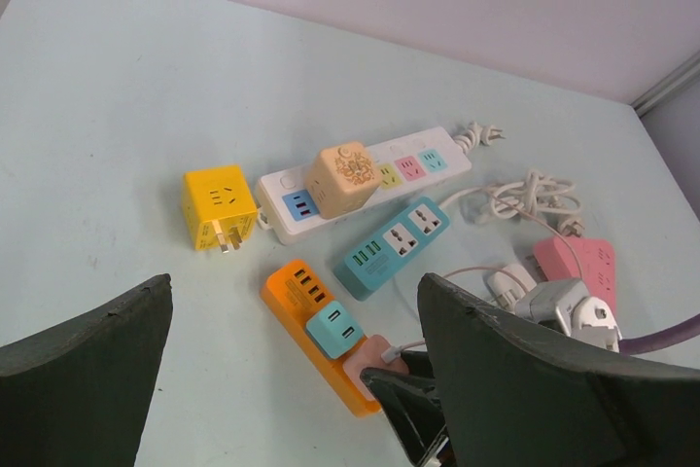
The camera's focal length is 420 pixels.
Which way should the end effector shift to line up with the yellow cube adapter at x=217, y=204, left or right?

Left

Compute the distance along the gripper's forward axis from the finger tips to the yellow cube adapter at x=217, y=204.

Approx. 19 cm

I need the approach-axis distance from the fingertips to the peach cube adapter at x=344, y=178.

Approx. 23 cm

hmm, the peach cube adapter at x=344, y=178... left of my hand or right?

Right

